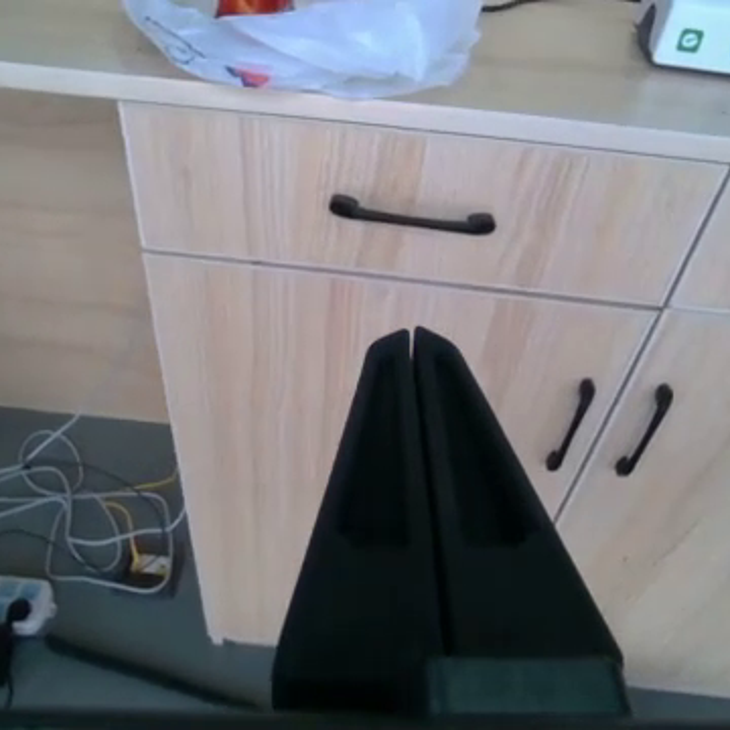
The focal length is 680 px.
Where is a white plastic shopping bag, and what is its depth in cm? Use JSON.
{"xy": [361, 49], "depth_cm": 39.4}
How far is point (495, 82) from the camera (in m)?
0.490
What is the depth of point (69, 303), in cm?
121.6
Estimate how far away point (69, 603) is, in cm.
115.6
